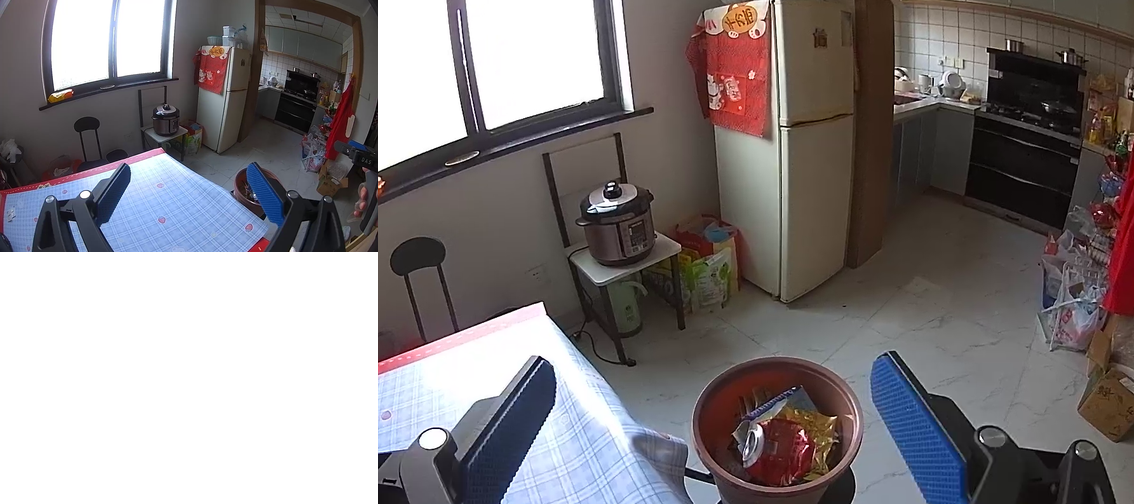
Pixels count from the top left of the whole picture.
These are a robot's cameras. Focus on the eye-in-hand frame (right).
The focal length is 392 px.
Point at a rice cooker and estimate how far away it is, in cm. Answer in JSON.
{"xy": [618, 229], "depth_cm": 137.3}
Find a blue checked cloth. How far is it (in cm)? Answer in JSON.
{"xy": [523, 489], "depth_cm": 40.6}
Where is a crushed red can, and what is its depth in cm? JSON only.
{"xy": [764, 448], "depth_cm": 48.5}
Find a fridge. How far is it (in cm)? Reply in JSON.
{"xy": [789, 146], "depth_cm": 147.0}
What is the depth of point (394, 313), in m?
1.20
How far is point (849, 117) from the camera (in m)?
1.64
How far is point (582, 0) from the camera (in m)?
1.47
